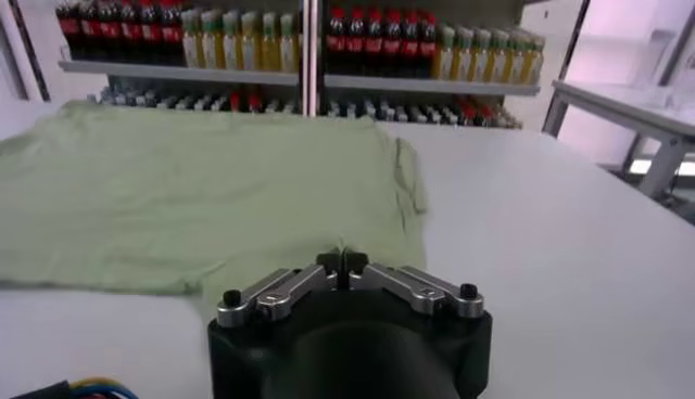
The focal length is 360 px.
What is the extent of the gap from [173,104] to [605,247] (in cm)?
159.3

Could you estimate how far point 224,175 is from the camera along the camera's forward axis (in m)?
0.45

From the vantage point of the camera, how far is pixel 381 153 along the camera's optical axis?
54.3 cm

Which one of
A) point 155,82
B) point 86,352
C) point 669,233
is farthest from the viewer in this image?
point 155,82

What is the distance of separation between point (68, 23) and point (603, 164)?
9.571ft

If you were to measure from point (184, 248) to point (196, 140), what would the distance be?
263 mm

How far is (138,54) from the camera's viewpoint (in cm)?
138.2

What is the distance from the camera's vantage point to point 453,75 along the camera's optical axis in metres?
1.46

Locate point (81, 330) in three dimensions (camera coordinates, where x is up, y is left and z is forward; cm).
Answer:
(-8.7, 18.6, 24.6)

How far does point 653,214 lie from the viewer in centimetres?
43.9

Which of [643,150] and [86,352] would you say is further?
[643,150]

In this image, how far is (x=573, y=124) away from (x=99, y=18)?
2497 millimetres

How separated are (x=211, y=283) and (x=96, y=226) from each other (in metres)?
0.15

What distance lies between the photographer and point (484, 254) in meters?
0.35

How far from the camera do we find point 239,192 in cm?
42.0

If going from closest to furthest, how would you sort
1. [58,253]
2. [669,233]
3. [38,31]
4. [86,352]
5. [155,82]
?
[86,352], [58,253], [669,233], [155,82], [38,31]

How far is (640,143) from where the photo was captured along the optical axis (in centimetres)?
223.4

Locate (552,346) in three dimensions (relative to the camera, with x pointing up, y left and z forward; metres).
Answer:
(-0.103, -0.145, 0.259)

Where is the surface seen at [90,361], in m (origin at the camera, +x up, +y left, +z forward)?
(-0.100, 0.165, 0.226)

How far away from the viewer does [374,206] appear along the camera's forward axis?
0.41 metres

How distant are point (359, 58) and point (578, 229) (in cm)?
121.3

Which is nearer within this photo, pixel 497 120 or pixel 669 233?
pixel 669 233

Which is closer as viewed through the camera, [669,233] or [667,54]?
[669,233]
